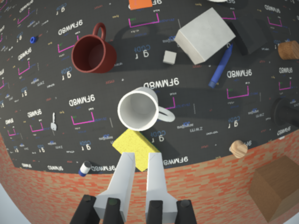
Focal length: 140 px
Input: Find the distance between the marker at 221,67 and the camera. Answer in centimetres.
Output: 28.0
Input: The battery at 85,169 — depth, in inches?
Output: 13.9
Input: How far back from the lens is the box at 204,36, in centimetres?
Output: 21.8
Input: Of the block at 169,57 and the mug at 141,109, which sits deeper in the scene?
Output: mug
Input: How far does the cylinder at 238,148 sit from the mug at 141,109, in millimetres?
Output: 279
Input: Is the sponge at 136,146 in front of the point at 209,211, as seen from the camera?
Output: yep
